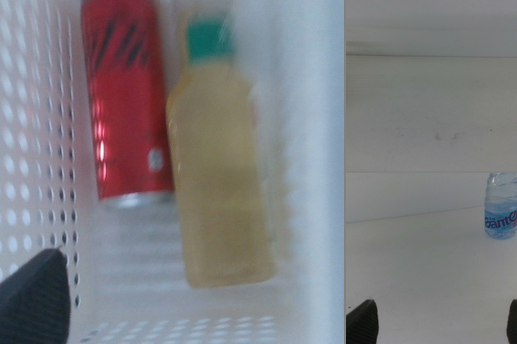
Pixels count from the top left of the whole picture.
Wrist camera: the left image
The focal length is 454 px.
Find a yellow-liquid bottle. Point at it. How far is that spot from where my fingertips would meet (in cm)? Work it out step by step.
Where the fingertips would meet: at (210, 274), depth: about 11.9 cm
Yellow-liquid bottle: at (219, 183), depth: about 27.3 cm
Ahead = object depth - fingertip depth = 27.3 - 11.9 = 15.4 cm
Right of the fingertips: about 1.0 cm
Down from the fingertips: about -1.8 cm
Total distance = sqrt(ahead^2 + right^2 + down^2) = sqrt(15.4^2 + 1.0^2 + (-1.8)^2) = 15.5 cm
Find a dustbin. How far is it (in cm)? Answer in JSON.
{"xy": [20, 133], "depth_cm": 27.9}
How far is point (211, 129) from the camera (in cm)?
27.4
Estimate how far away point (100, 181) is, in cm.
29.0
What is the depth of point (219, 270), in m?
0.272
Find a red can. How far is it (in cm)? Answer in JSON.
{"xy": [125, 101], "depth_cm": 28.7}
